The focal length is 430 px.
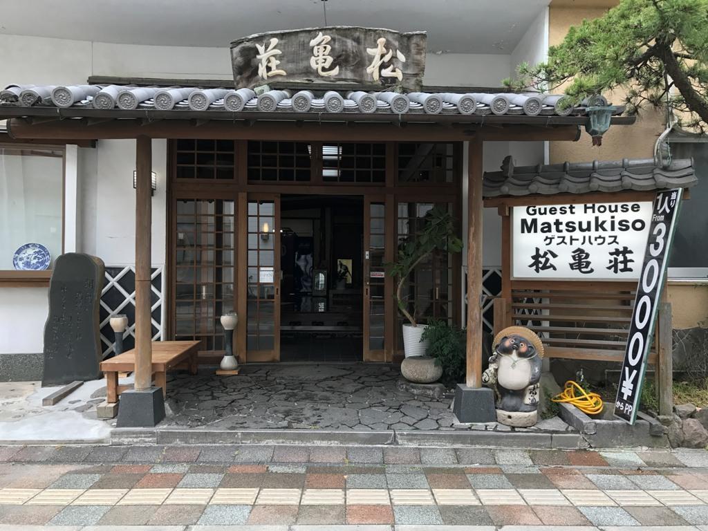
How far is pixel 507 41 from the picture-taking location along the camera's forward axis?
7273mm

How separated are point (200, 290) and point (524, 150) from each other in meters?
5.96

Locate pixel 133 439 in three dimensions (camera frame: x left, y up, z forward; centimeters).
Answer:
(241, -190, 471)

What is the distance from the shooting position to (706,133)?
627 centimetres

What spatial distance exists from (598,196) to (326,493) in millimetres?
4469

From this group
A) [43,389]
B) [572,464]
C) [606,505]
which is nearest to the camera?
[606,505]

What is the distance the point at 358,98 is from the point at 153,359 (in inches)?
156

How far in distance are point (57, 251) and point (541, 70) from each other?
7.65 metres

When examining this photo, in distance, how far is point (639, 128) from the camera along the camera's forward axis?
6.46m

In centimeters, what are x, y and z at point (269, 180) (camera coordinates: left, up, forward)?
(149, 152, 768)

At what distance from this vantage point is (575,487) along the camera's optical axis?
4.02 metres

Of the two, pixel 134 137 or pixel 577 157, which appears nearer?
pixel 134 137

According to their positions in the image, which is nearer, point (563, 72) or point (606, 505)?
point (606, 505)

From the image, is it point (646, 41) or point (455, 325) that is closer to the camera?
point (646, 41)

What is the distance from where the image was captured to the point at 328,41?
5289mm

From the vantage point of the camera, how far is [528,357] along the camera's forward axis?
15.9 feet

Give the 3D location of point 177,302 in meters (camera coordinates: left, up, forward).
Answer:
(3.08, -0.64, 7.52)

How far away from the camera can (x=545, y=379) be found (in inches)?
229

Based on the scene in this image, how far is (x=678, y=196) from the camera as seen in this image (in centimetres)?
466

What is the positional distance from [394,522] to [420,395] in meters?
2.56

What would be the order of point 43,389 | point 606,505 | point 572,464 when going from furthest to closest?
point 43,389, point 572,464, point 606,505

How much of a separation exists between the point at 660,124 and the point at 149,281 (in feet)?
24.6

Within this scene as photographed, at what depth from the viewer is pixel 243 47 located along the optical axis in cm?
545
